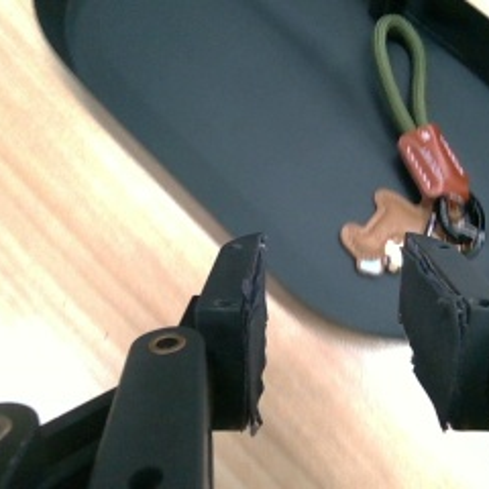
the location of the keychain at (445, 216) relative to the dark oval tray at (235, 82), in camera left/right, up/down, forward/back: 0.099 m to the right, 0.073 m down and 0.035 m back
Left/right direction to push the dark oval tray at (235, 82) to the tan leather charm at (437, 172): right.
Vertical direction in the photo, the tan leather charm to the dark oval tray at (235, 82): up.
